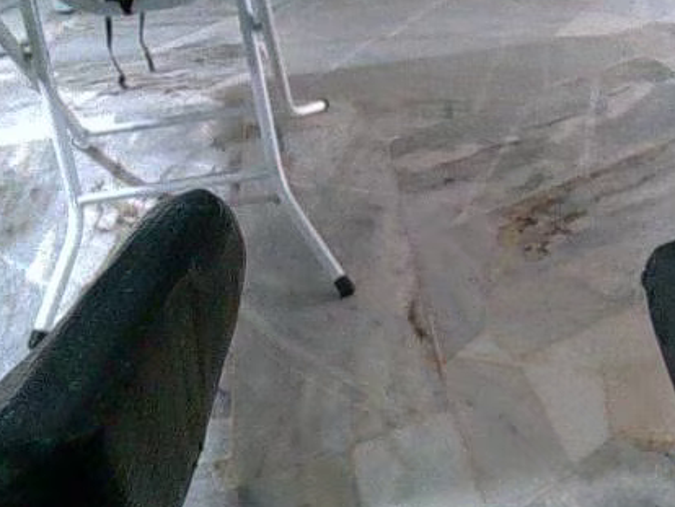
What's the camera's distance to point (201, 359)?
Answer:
Approximately 0.085 meters
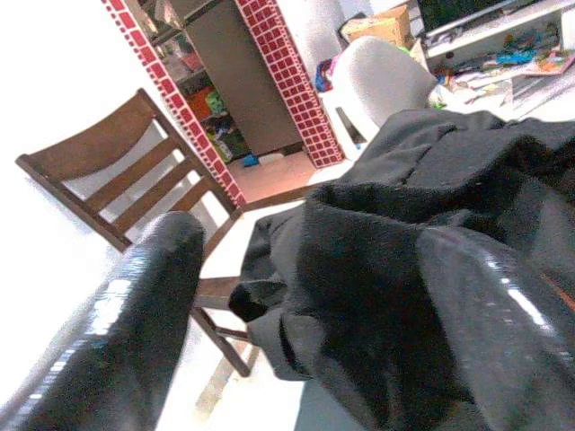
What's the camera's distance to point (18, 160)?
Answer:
Approximately 0.776 meters
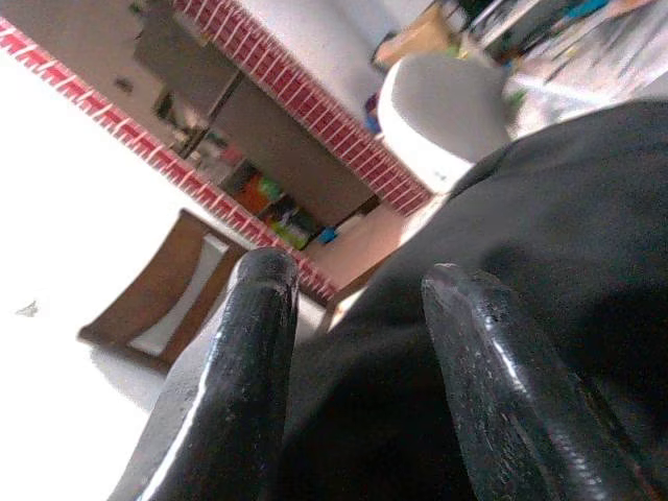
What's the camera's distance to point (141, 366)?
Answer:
Approximately 0.838 meters
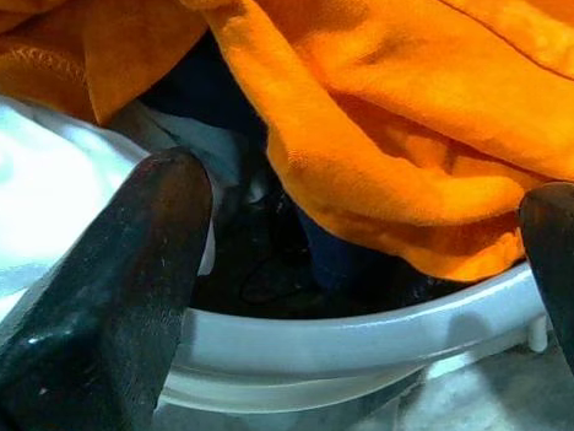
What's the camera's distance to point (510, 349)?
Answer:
Approximately 0.650 meters
